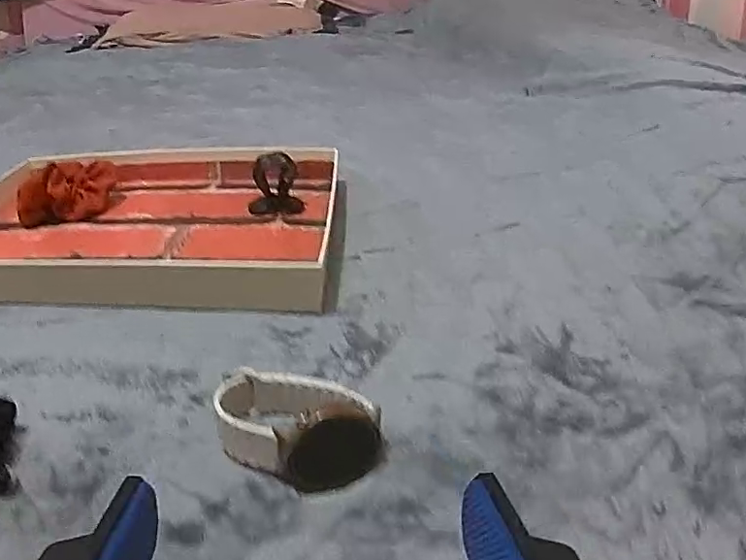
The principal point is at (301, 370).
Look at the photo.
What translation vector, in mm, points from the camera to the white-strapped watch? Axes: x right, y down, z forward. Answer: (10, 43, 251)
